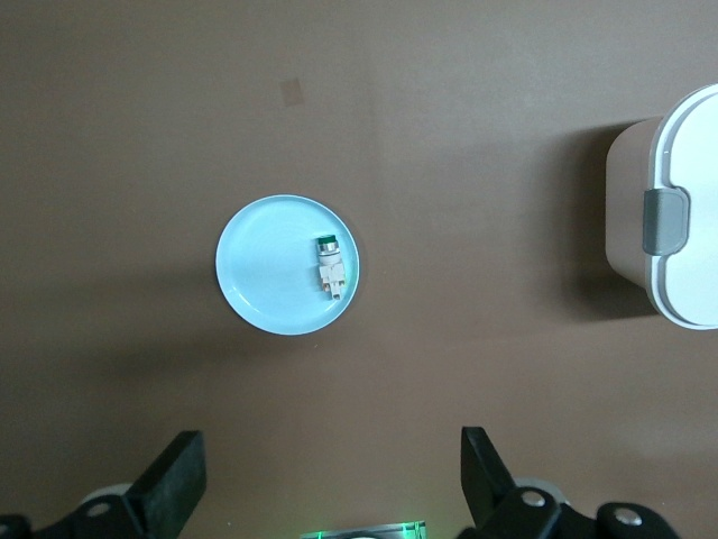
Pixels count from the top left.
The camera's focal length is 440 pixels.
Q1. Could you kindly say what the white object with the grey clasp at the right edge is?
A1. A lidded container

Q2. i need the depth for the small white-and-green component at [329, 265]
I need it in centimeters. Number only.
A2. 54.1

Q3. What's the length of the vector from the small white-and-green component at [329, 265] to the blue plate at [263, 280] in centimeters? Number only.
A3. 9.9

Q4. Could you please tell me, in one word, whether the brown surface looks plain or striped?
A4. Plain

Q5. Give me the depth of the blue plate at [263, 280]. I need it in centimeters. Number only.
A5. 57.6

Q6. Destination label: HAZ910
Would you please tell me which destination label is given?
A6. The destination label is HAZ910.

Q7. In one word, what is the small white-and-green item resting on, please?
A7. Plate

